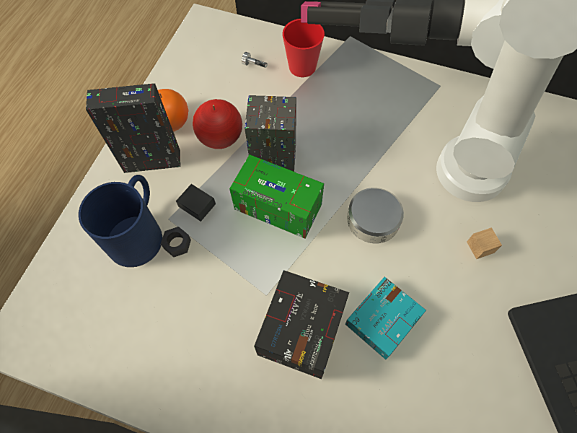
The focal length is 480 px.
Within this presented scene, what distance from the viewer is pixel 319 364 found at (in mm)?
609

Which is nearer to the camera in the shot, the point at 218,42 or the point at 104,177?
the point at 104,177

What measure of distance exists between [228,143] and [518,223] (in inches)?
19.12

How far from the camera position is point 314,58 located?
862mm

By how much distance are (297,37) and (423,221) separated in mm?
409

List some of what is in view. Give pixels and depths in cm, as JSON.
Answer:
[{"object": "cube", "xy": [484, 243], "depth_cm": 71.8}, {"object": "box", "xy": [272, 129], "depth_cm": 70.5}, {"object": "cup", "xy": [302, 38], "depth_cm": 88.9}]

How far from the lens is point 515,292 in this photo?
28.22 inches

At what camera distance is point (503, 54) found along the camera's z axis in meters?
0.576

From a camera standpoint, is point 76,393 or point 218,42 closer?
point 76,393

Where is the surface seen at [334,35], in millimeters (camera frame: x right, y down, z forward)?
(115, -456, 1208)

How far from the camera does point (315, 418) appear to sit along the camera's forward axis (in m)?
0.643

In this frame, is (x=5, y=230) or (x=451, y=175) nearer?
(x=451, y=175)

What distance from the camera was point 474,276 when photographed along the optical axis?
72.9 cm

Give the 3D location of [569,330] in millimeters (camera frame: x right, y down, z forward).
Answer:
(397, 162, 679)

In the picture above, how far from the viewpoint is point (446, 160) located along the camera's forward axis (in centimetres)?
77.9

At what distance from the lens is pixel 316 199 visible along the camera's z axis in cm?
71.4

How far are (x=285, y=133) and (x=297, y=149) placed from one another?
12.2 centimetres

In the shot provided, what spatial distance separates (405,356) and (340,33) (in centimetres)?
83.5
